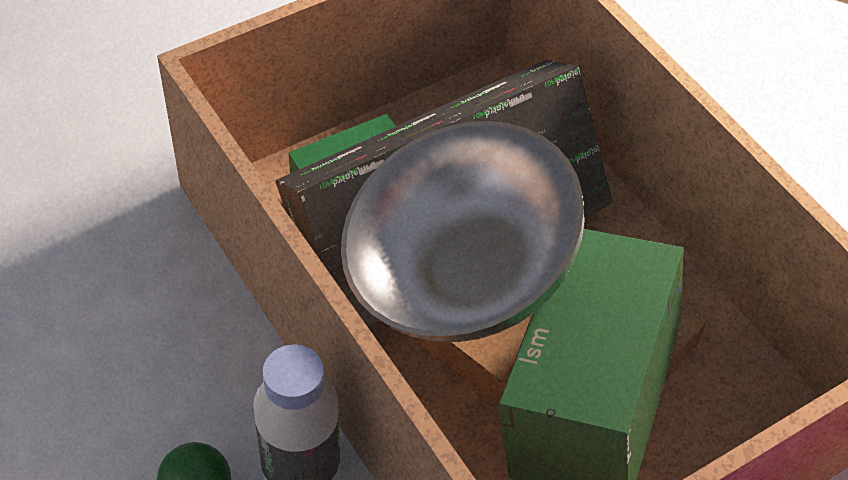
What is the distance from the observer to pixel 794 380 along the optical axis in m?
0.79

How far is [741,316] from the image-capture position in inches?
31.94

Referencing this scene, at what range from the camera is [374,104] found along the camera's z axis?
0.90m

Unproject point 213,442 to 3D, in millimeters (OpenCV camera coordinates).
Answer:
(-120, 115, 750)

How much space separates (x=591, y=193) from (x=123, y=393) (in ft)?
1.01

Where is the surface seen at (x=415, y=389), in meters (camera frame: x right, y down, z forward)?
(-0.005, 0.088, 0.772)

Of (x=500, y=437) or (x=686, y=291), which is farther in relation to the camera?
(x=686, y=291)

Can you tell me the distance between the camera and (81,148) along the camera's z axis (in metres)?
0.88

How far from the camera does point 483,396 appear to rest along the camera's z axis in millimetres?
771

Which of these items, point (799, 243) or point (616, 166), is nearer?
point (799, 243)

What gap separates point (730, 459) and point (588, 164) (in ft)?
0.82

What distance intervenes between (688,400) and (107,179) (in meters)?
0.40

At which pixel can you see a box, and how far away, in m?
(594, 363), 0.664 m

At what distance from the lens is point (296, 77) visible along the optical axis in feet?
2.73

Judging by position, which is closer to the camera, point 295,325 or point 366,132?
point 295,325

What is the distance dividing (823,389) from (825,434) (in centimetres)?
10.9

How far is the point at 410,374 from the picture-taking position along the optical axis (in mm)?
778

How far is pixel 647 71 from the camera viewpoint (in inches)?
31.14
